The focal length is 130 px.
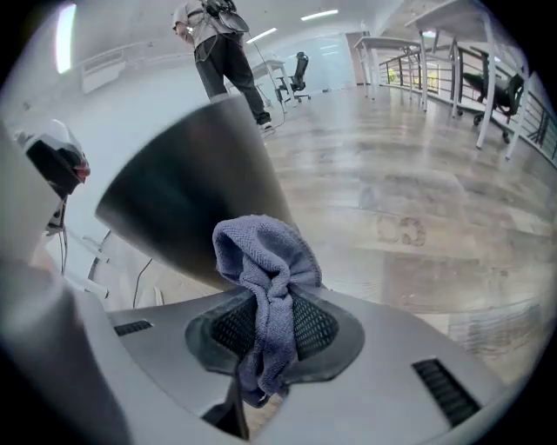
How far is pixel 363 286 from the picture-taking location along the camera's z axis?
17.8cm

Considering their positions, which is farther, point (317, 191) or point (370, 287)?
point (317, 191)

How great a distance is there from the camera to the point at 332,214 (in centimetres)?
28.6

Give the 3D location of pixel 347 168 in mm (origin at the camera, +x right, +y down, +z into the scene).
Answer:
(225, -166, 372)

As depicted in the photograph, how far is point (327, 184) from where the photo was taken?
352mm

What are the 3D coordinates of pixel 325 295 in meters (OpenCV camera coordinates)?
(0.033, 0.050, 0.077)

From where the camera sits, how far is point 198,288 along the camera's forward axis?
27.4 cm

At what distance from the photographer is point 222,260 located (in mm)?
99

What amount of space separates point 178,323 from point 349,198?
1.156 feet

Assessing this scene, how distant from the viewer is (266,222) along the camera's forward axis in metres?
0.095

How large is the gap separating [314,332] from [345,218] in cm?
25.1

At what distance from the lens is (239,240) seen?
0.293ft

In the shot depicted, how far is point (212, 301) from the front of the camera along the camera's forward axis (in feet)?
0.226

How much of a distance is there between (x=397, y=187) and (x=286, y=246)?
36.3 cm

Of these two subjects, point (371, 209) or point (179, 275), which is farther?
point (179, 275)

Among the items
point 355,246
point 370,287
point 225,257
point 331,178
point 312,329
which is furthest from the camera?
point 331,178

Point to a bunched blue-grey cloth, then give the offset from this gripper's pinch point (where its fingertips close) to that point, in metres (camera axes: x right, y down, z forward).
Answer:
[265, 282], offset (-0.001, -0.008, -0.017)

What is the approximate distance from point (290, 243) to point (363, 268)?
0.598 ft
